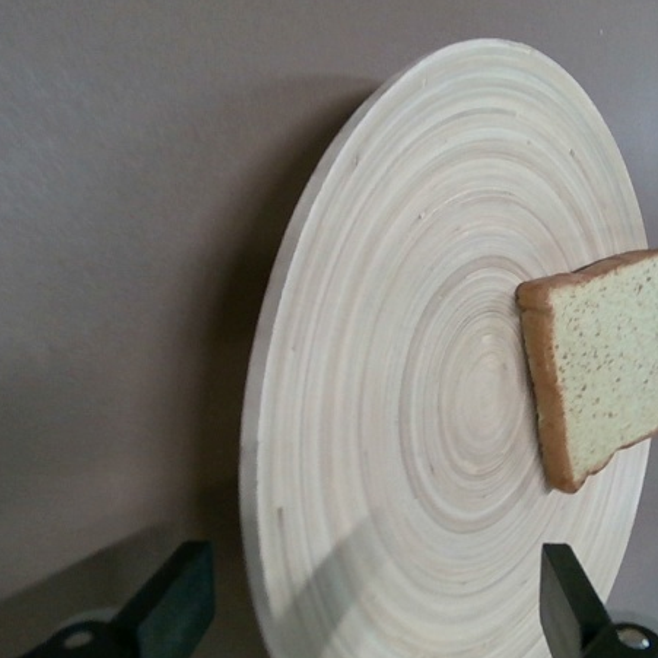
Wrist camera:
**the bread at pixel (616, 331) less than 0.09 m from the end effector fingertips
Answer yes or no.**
No

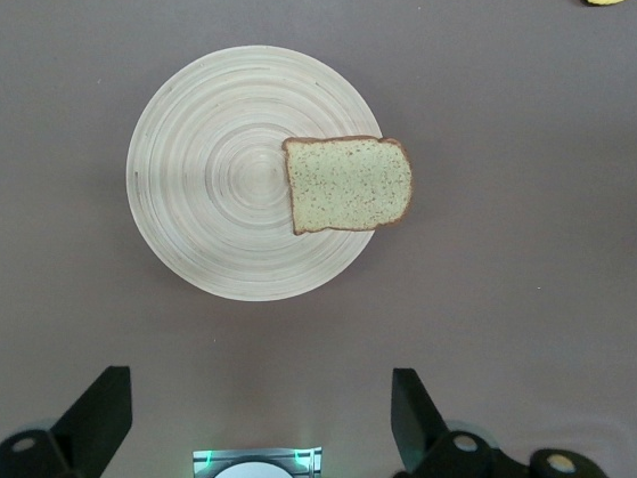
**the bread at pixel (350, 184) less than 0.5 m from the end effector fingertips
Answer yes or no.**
Yes

